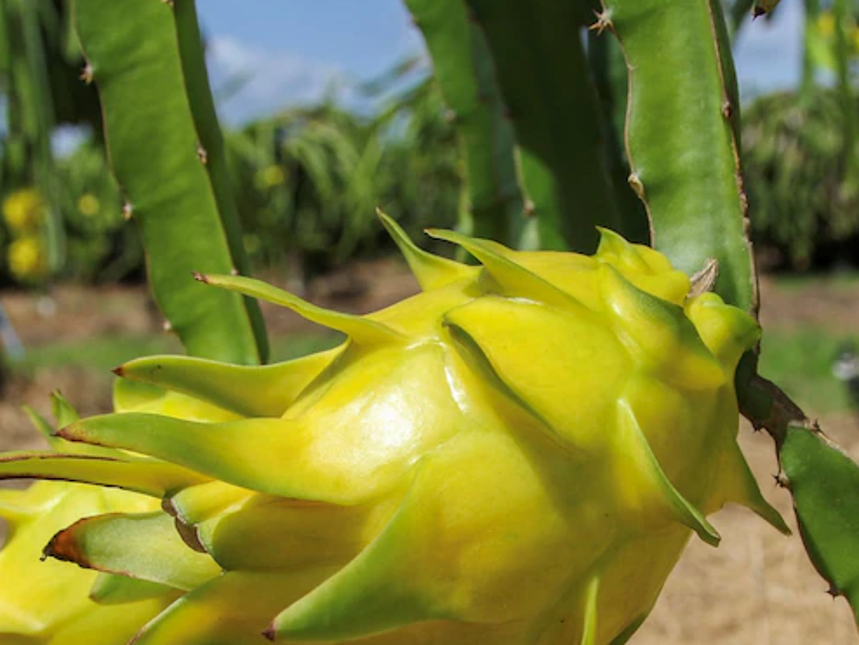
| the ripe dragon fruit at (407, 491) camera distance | 35 cm. |
